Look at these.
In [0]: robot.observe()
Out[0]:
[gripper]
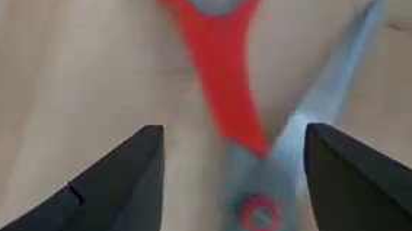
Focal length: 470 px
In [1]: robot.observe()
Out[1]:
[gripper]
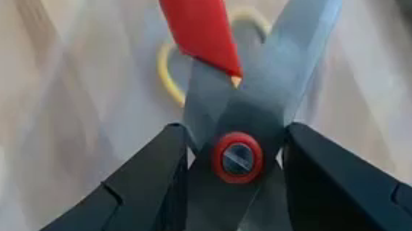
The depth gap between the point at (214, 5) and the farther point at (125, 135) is 17.4 centimeters.
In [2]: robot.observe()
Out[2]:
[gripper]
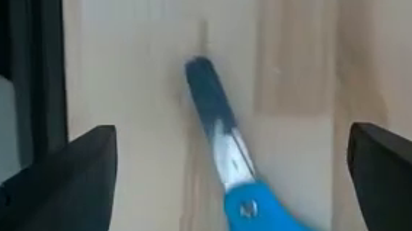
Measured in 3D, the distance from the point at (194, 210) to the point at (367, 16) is 9.3 centimeters.
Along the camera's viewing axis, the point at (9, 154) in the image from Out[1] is 26.7 centimeters out.
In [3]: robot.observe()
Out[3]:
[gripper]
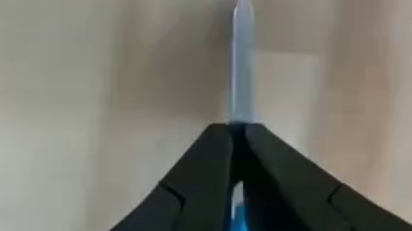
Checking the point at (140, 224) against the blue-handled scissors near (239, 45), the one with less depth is the point at (140, 224).
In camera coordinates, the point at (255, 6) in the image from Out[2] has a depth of 16.3 centimeters.
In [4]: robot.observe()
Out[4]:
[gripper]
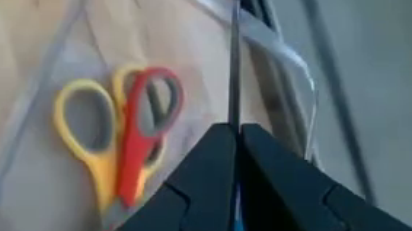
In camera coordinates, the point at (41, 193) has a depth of 28.3 centimeters.
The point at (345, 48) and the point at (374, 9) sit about 30.5 centimeters from each other.
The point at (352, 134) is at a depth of 191.9 centimeters.
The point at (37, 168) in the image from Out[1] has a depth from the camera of 26.9 centimeters.
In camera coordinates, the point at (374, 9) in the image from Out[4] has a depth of 210.5 centimeters.
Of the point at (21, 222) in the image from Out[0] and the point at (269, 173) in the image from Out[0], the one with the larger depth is the point at (269, 173) in the image from Out[0].
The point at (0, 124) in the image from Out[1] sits 26.8 centimeters from the camera.
